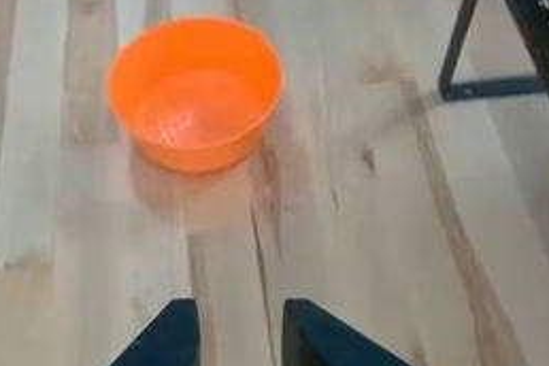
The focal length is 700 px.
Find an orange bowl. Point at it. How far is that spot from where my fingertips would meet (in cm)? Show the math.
Where the fingertips would meet: at (257, 339), depth ≈ 10.9 cm
Orange bowl: at (196, 75), depth ≈ 51.2 cm
Ahead = object depth - fingertip depth = 51.2 - 10.9 = 40.3 cm
Right of the fingertips ≈ -0.5 cm
Down from the fingertips ≈ -12.6 cm
Total distance = √(ahead² + right² + down²) = √(40.3² + (-0.5)² + (-12.6)²) = 42.2 cm
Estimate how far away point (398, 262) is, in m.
0.430
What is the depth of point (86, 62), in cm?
54.5
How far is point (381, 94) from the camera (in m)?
0.502
